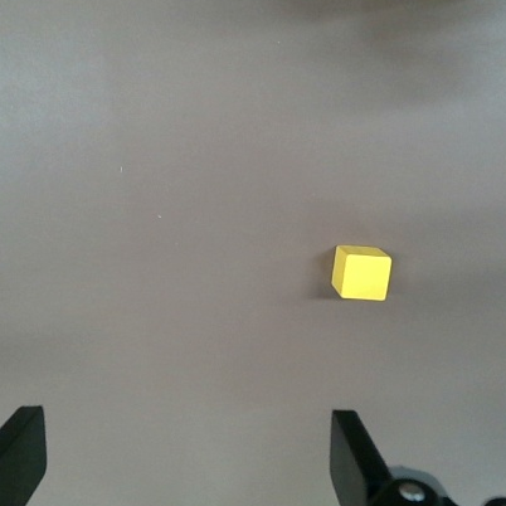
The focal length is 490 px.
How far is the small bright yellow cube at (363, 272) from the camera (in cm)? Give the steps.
Actual span: about 5.8 cm
Edges: (334, 270), (389, 275)
Span in the image = sqrt((389 - 334)^2 + (275 - 270)^2) = 55 px
Depth = focal length * actual span / span in the image = 490 * 5.8 / 55 = 51.7 cm
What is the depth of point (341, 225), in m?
0.555
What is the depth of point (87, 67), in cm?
51.6
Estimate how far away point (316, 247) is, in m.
0.560
